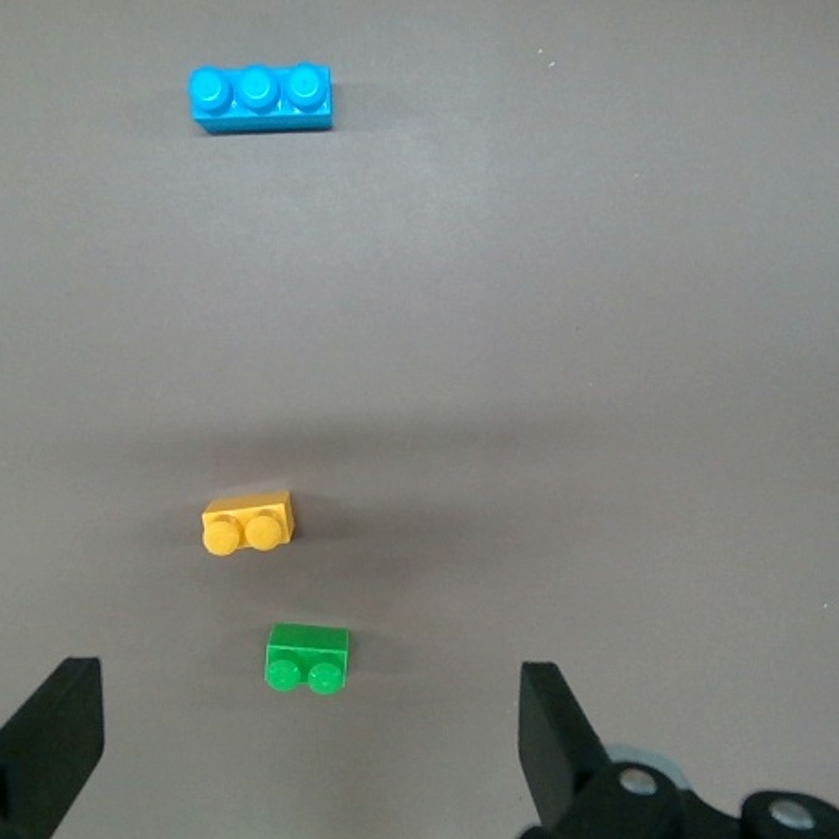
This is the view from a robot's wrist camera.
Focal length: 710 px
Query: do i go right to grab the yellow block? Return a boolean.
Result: false
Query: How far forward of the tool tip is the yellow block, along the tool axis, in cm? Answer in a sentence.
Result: Depth-wise, along the approach, the yellow block lies in front of the fingers by 35.6 centimeters.
